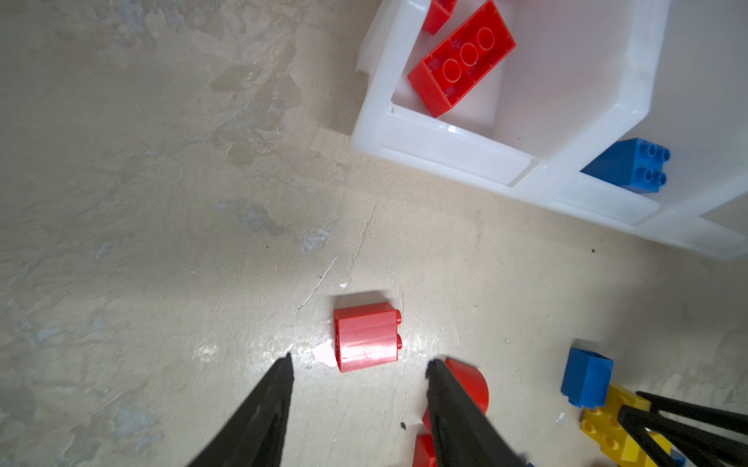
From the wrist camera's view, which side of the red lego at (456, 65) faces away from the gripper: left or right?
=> right
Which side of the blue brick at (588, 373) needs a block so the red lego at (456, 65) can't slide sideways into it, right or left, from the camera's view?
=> left
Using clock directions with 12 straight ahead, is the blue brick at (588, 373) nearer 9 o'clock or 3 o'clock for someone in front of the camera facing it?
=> 9 o'clock
